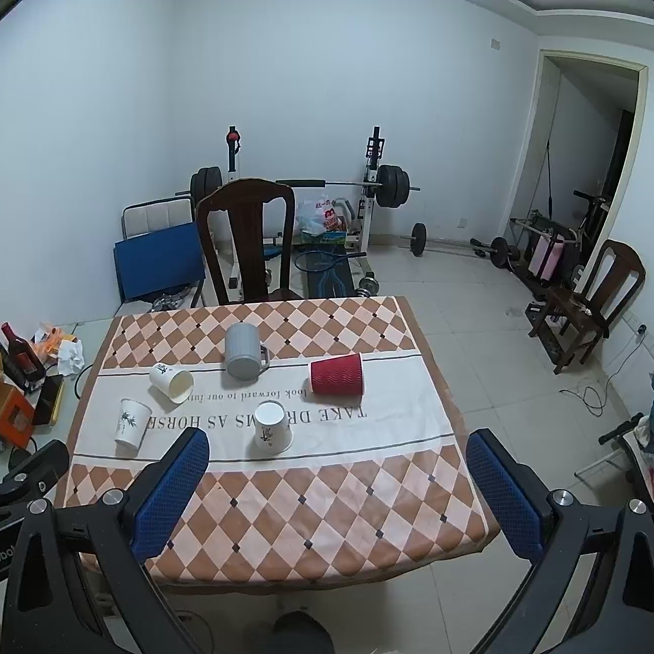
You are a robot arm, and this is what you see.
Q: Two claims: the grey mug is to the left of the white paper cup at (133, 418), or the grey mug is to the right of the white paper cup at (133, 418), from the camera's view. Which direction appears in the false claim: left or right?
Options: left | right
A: left
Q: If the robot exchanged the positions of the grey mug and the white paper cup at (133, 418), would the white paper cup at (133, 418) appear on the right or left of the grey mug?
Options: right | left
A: right
